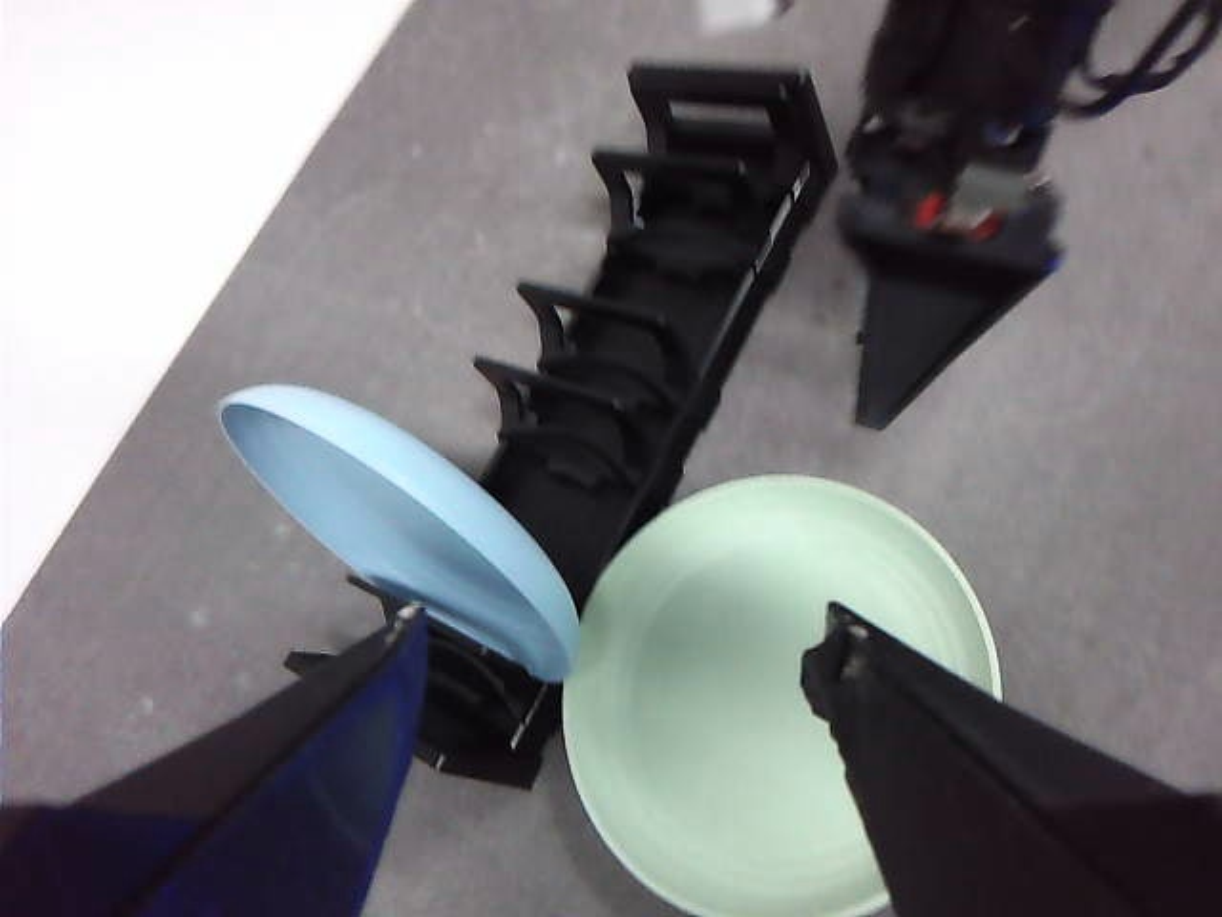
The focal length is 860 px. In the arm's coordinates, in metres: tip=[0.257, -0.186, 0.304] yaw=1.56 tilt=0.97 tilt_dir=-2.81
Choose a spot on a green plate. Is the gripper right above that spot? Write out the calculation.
Green plate: at (707, 768)
Spot straight below the gripper: (944, 851)
Offset right in the picture ~ -0.101 m
Offset up in the picture ~ 0.041 m
Picture right, in the arm's axes = (cos(yaw), sin(yaw)) = (cos(1.56), sin(1.56)) = (0.011, 1.000)
Picture up, in the arm's axes = (-sin(yaw), cos(yaw)) = (-1.000, 0.011)
Move = offset right * picture right + offset up * picture up = -0.101 * (0.011, 1.000) + 0.041 * (-1.000, 0.011) = (-0.042, -0.101) m
New position = tip + move = (0.257, -0.186) + (-0.042, -0.101) = (0.215, -0.287) m
Distance to move = sqrt((-0.042)**2 + (-0.101)**2) = 0.109 m
Lined up (within 0.02 m)? 0.109 >= 0.02, so no
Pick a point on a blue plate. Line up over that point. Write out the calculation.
Blue plate: at (413, 526)
Spot straight below the gripper: (944, 851)
Offset right in the picture ~ -0.231 m
Offset up in the picture ~ 0.162 m
Picture right, in the arm's axes = (cos(yaw), sin(yaw)) = (cos(1.56), sin(1.56)) = (0.011, 1.000)
Picture up, in the arm's axes = (-sin(yaw), cos(yaw)) = (-1.000, 0.011)
Move = offset right * picture right + offset up * picture up = -0.231 * (0.011, 1.000) + 0.162 * (-1.000, 0.011) = (-0.165, -0.229) m
New position = tip + move = (0.257, -0.186) + (-0.165, -0.229) = (0.092, -0.415) m
Distance to move = sqrt((-0.165)**2 + (-0.229)**2) = 0.282 m
Already lined up (within 0.02 m)? 0.282 >= 0.02, so no
